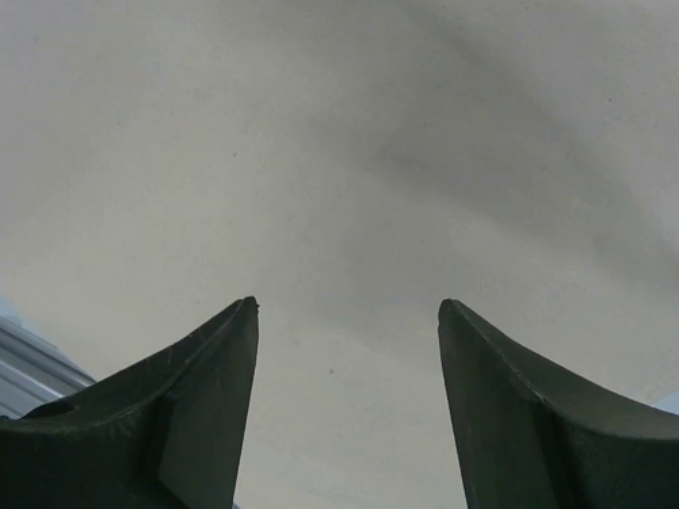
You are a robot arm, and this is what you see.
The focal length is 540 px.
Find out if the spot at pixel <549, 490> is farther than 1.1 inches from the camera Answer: yes
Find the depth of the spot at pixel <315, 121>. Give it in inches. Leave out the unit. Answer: 8.8
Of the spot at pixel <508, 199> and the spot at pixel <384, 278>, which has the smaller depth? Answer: spot at pixel <508, 199>
